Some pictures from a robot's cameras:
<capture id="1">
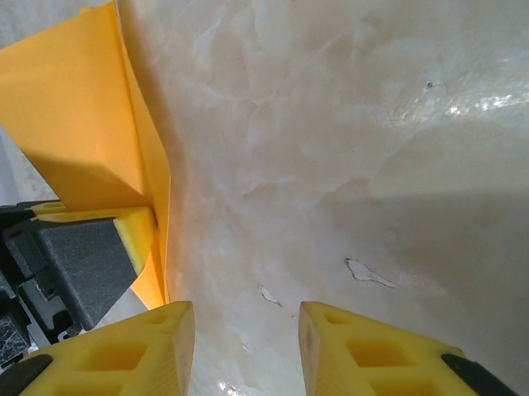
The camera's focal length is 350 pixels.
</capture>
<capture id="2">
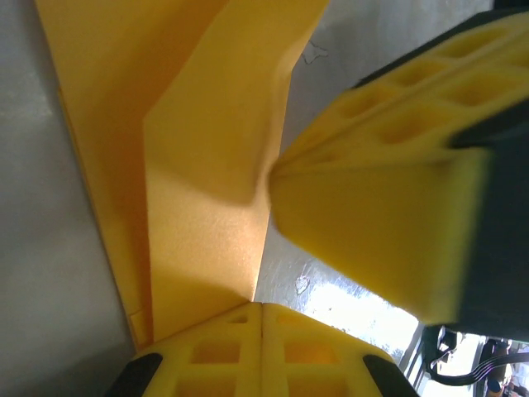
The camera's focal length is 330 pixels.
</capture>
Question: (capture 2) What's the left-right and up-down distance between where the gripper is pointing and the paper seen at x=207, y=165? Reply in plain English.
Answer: Move 1.1 centimeters to the left and 4.9 centimeters up.

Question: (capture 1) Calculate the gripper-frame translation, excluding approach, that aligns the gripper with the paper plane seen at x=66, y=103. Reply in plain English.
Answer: The move is 8.9 centimeters to the left and 3.5 centimeters up.

